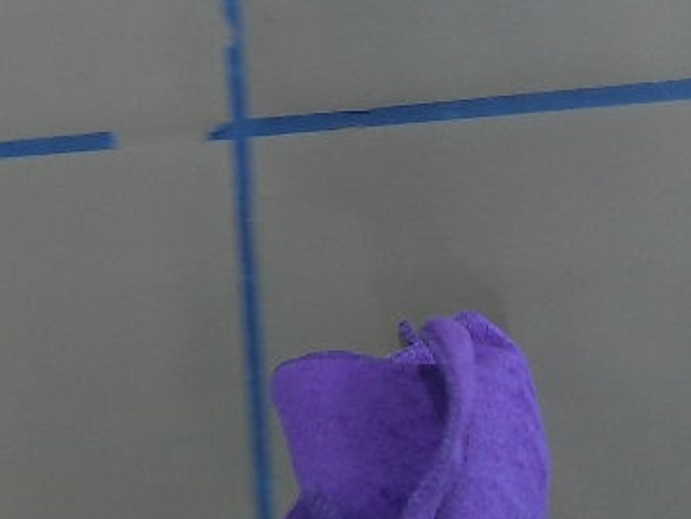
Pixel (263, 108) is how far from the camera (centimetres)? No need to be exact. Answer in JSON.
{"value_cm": 46}
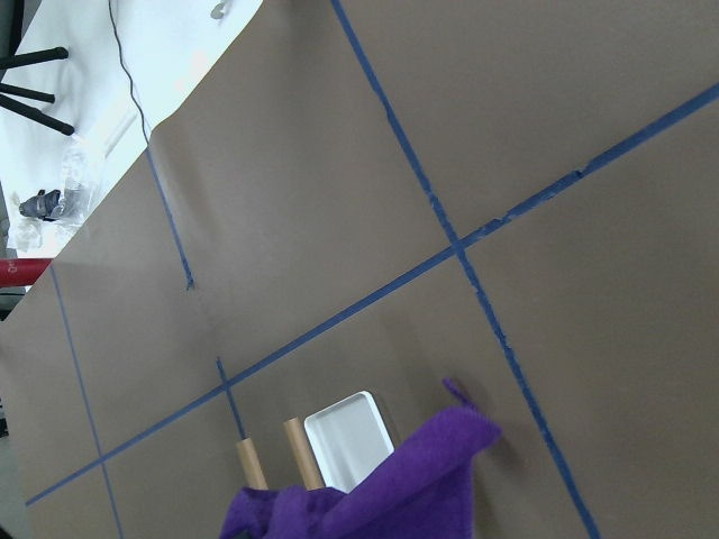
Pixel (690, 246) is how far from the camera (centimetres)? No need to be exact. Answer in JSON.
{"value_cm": 39}
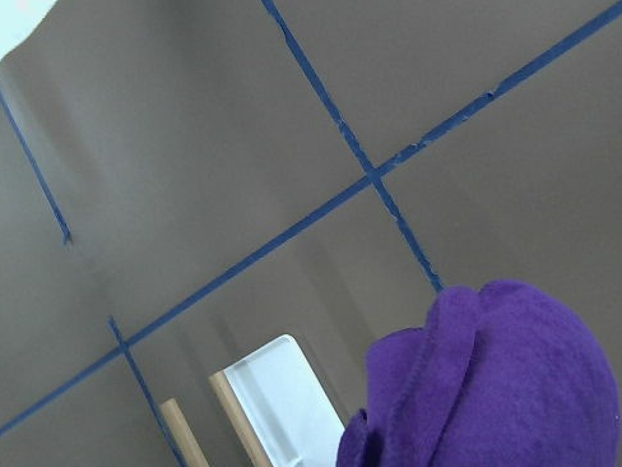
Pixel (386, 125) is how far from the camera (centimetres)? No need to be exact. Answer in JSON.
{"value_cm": 55}
